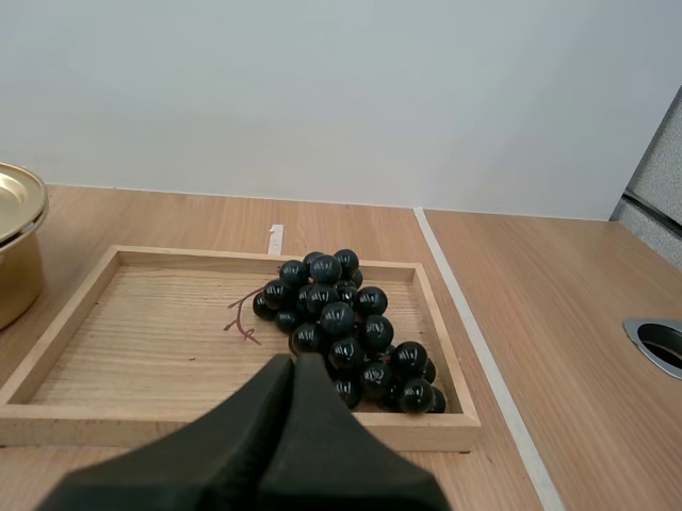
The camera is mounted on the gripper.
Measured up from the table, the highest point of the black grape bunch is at 0.064m.
